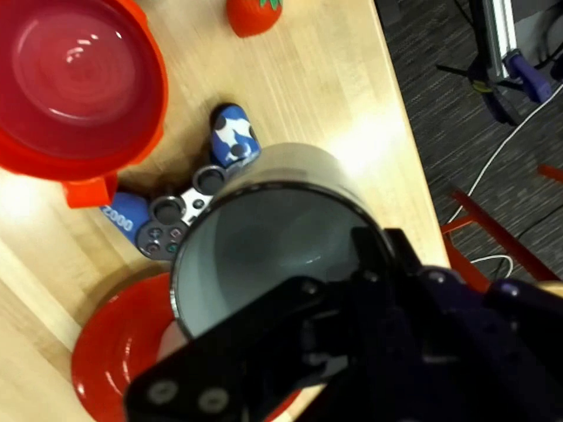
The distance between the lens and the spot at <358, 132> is 42 centimeters.
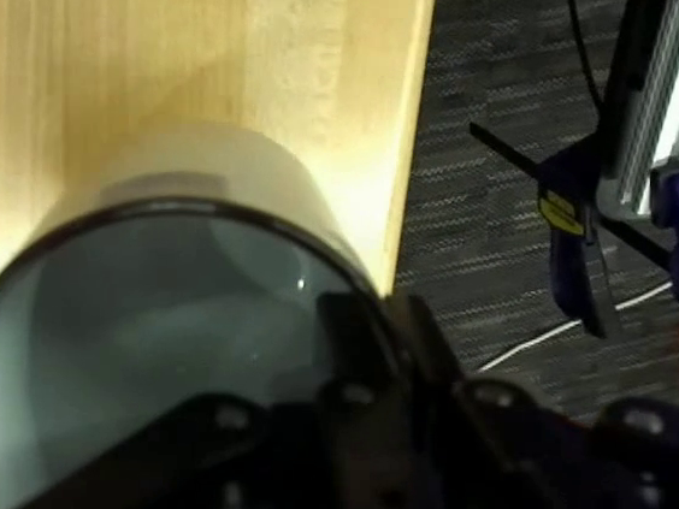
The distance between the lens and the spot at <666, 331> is 161 centimeters.
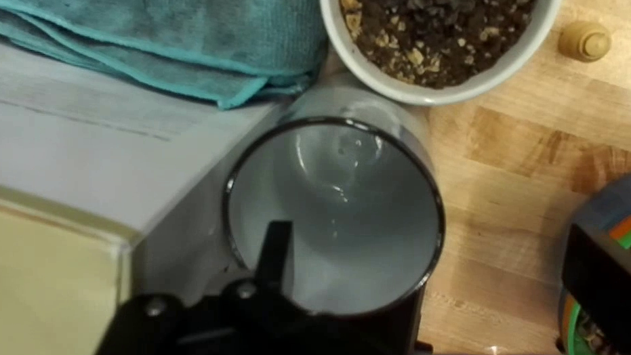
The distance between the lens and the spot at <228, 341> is 11 centimeters.
